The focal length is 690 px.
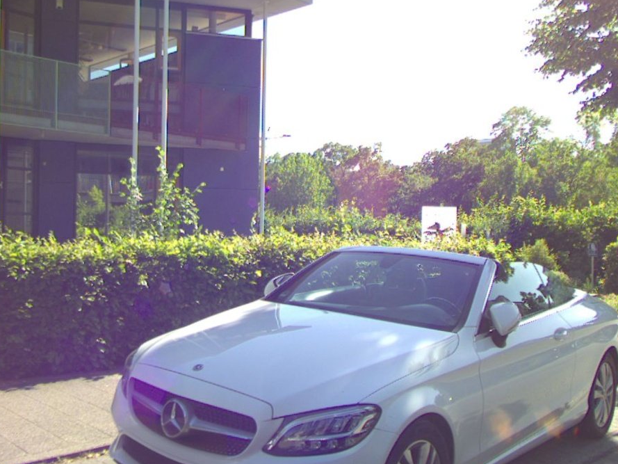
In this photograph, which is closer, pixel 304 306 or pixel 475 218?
pixel 304 306

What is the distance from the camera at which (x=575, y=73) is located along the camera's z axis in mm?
10617

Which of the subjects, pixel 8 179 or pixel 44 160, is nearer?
pixel 44 160

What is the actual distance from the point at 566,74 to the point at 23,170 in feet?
39.7

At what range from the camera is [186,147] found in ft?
55.5

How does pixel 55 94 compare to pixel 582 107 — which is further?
pixel 55 94

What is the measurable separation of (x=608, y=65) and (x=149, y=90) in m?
9.34

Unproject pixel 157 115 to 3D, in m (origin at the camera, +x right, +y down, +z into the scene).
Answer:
(-3.46, -2.53, 15.32)

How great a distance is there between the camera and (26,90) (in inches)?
508

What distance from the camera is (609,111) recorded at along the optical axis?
980 centimetres

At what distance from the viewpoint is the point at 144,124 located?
15.2 m

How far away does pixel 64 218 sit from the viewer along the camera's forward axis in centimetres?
1574

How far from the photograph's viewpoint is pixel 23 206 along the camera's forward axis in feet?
52.4

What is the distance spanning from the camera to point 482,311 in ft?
13.4

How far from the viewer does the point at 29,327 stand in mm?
5963

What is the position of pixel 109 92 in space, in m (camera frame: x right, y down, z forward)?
(-4.28, -2.89, 14.36)

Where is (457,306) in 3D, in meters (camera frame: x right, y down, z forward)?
(0.84, 0.42, 4.18)

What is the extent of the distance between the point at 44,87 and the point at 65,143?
8.86 ft

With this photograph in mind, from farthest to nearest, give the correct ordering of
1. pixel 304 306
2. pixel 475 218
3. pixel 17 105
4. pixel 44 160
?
pixel 475 218, pixel 44 160, pixel 17 105, pixel 304 306

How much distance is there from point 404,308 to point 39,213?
12207 millimetres

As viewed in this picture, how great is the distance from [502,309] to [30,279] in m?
4.06

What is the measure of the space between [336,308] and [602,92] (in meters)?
6.65

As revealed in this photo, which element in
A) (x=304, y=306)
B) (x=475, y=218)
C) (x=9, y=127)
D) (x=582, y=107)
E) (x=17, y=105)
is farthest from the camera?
(x=475, y=218)
